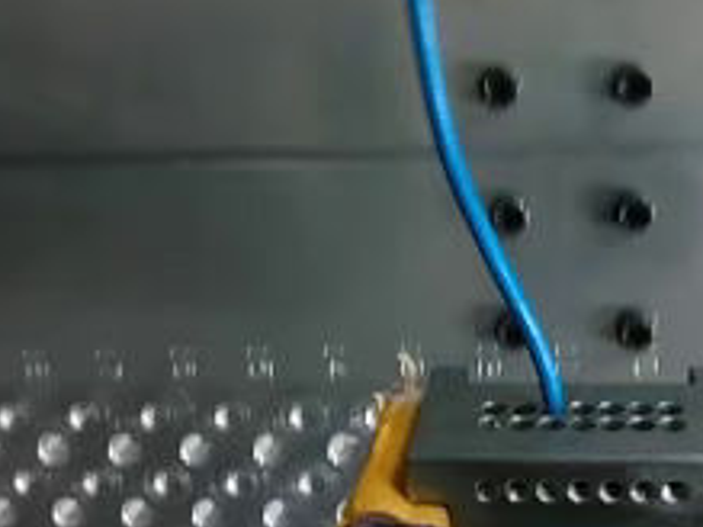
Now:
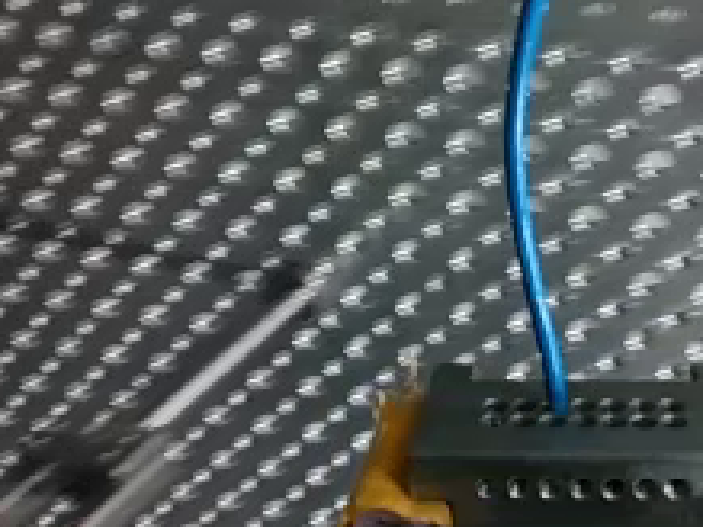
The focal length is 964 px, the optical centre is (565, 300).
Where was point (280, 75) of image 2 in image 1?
out of view
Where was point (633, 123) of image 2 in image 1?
[29, 482]
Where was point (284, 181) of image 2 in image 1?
out of view
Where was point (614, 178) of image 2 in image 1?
out of view
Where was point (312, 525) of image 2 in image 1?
out of view
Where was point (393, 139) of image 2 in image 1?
out of view
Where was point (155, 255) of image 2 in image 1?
out of view
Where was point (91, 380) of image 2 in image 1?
out of view
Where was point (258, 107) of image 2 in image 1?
out of view
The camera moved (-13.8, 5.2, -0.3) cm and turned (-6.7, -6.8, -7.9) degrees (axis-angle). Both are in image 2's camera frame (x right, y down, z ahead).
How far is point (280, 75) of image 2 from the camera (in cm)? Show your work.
Match in image 1: out of view, so can't triangulate
Depth by eye ≈ 30.6 cm
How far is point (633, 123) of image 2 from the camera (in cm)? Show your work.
Match in image 1: (29, 482)
Lens distortion: small
With the camera's turn undone = (29, 482) rotated by (6.7, 6.8, 7.9) degrees = (164, 298)
Disparity in x = 164 - 633 = -469 px
Pixels from centre = 164 - 565 = -401 px
Depth = (focal length · move right - pixels from centre · move ahead) / disparity = (964 · (-13.8) - (-401) · (-0.3)) / (-469) = (-13303.2 - 120.3) / (-469) = -13423.5 / (-469) = 28.6 cm
